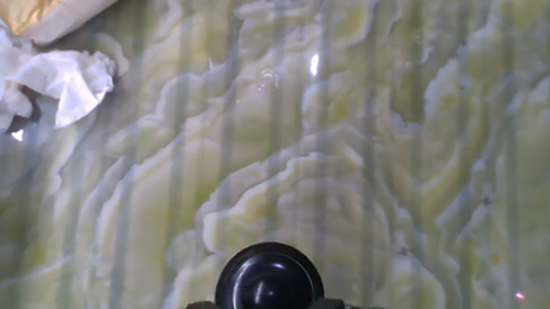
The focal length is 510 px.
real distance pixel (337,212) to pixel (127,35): 23 cm.
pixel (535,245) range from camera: 42 cm.
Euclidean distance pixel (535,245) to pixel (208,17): 33 cm.
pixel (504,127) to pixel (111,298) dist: 35 cm.
